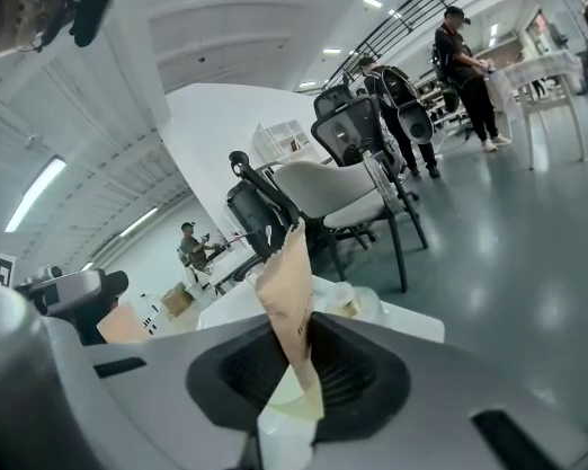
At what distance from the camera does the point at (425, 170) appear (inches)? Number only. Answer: 69.9
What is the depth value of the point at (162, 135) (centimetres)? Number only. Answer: 160.3
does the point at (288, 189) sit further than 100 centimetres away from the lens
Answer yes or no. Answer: no
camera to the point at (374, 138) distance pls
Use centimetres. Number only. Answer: 105.2
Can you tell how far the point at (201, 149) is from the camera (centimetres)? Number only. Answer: 231.0
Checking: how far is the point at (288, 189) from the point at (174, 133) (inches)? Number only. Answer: 78.7
